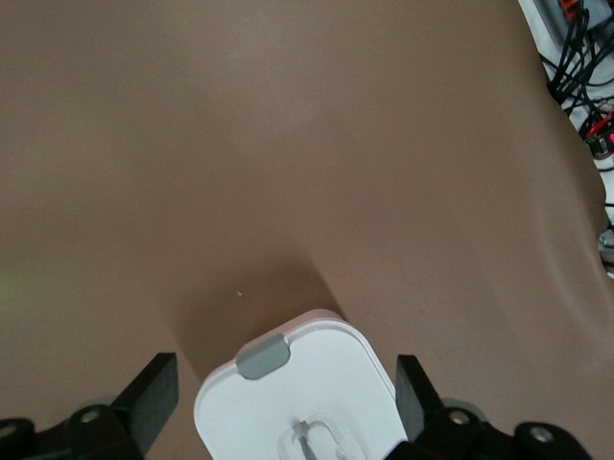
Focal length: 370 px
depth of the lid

Around 45.6 cm.

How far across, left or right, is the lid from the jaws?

0.4 cm right.

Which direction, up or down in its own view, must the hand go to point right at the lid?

Down.

